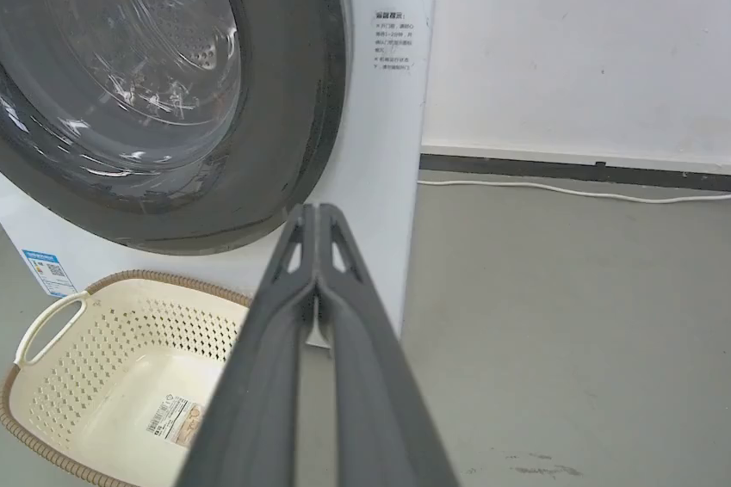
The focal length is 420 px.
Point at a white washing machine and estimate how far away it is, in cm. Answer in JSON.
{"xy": [164, 35], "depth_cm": 42.4}
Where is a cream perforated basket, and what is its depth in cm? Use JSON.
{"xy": [103, 399], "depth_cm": 59.3}
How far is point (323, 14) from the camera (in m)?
0.293
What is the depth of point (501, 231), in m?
0.822
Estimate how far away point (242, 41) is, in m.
0.336
